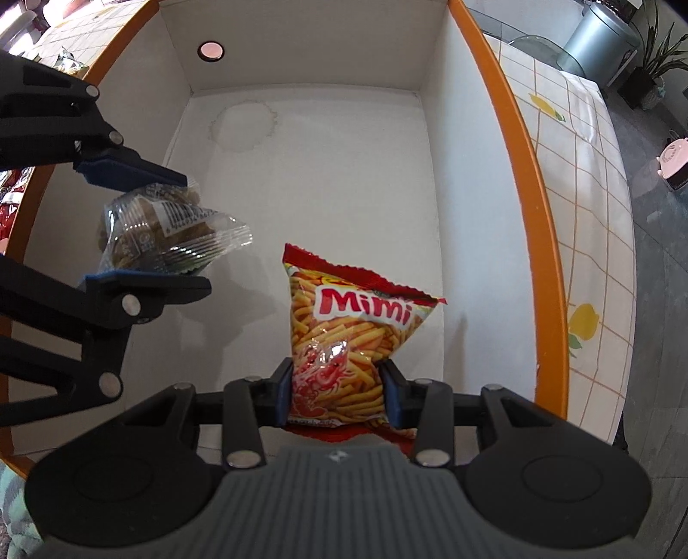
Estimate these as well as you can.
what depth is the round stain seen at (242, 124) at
About 22.7 cm.
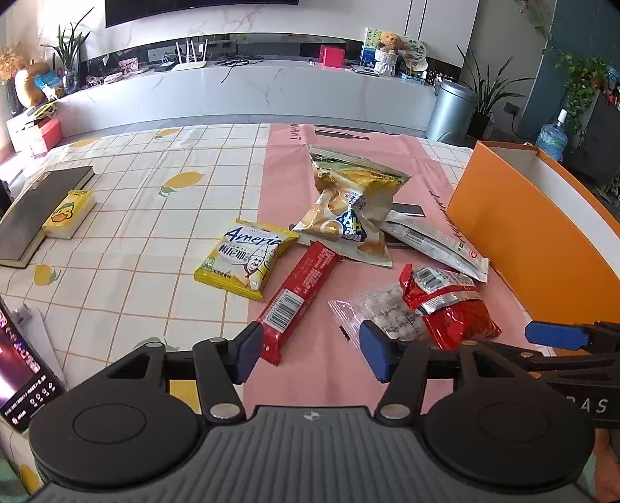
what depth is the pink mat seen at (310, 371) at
About 20.8 cm.
